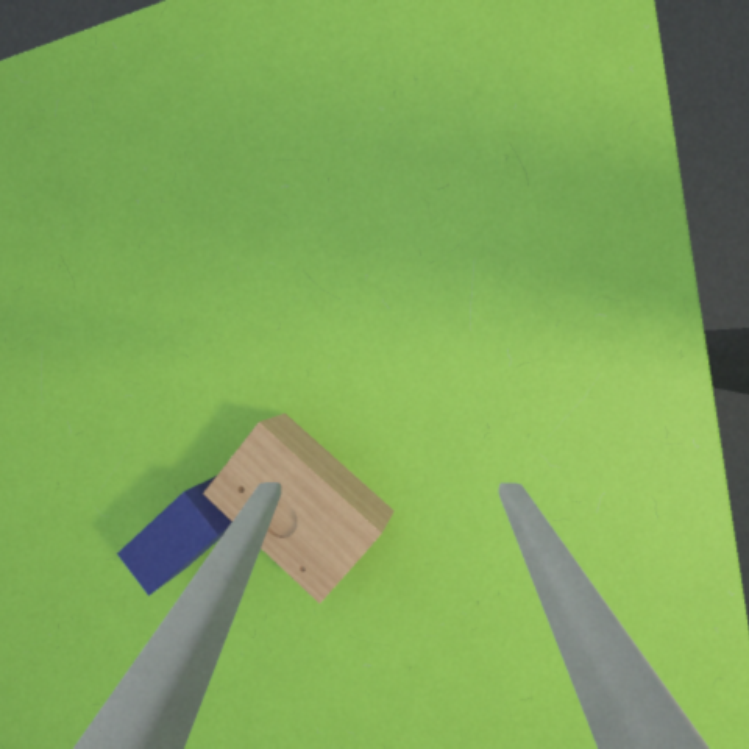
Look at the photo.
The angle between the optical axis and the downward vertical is 13°.
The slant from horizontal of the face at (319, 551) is 0°.
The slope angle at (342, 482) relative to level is 90°.
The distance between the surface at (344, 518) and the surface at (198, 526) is 10.7cm.
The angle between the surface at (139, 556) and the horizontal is 0°.
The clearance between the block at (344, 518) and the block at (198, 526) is 0.8cm.
